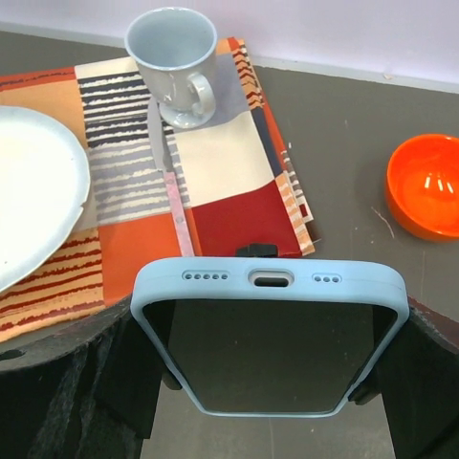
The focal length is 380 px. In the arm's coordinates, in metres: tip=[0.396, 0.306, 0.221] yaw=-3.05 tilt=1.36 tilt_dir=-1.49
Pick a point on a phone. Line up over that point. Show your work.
Phone: pixel (269, 344)
Going straight down, the gripper lands at: (265, 363)
Offset right in the image ≈ -0.002 m
Offset up in the image ≈ -0.028 m (measured parallel to the ground, though from here the point appears above the landing spot)
Image right, in the arm's axes = (cos(yaw), sin(yaw)) = (cos(-3.05), sin(-3.05)) = (-0.996, -0.091)
Image up, in the arm's axes = (-sin(yaw), cos(yaw)) = (0.091, -0.996)
Move = offset right · image right + offset up · image up = -0.002 · (-0.996, -0.091) + (-0.028) · (0.091, -0.996) = (-0.001, 0.028) m
New position = tip + move = (0.396, 0.306) + (-0.001, 0.028) = (0.395, 0.334) m
Distance to move = √((-0.001)² + 0.028²) = 0.028 m
Lined up already (within 0.02 m)? 0.028 ≥ 0.02, so no
